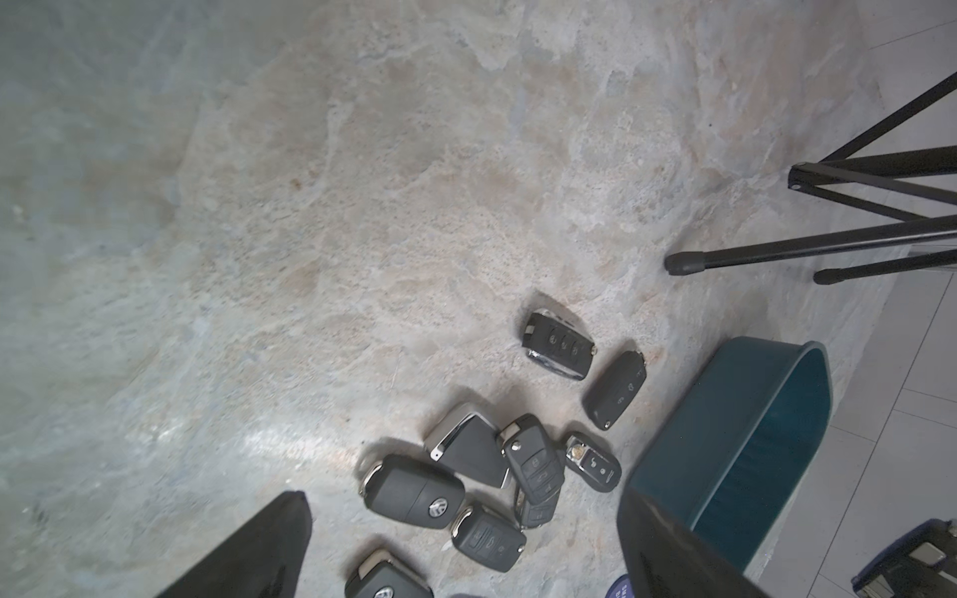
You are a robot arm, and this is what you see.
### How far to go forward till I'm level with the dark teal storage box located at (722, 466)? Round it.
Roughly 5 inches

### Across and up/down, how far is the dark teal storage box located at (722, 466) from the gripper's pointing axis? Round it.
Right: 8 inches / down: 6 inches

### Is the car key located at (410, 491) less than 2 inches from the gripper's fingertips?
Nope

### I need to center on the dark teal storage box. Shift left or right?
Right

